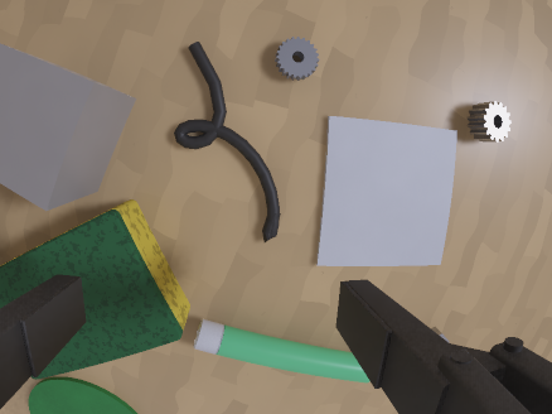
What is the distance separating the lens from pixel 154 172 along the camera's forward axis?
17.1cm

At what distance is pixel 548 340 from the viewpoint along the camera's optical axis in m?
0.23

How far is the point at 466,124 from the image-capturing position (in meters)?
0.18

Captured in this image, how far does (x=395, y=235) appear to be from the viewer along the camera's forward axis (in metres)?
0.19

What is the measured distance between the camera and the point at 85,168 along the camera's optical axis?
0.14 m

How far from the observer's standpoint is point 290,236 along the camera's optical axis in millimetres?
185

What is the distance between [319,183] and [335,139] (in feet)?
0.08

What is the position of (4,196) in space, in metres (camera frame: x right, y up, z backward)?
(-0.164, 0.005, -0.164)

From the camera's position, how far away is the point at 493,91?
18.2 cm

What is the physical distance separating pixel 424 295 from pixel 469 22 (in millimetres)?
172

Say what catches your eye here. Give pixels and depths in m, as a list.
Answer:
- cube [44,128]: 0.110 m
- tile [385,193]: 0.182 m
- marker [277,352]: 0.180 m
- gear [303,53]: 0.159 m
- sponge [112,285]: 0.145 m

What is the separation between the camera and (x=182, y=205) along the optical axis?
0.577 feet

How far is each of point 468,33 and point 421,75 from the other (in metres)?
0.05

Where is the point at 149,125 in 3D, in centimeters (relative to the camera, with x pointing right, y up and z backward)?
(-6.5, 4.2, -16.6)

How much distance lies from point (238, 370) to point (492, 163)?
20.4cm
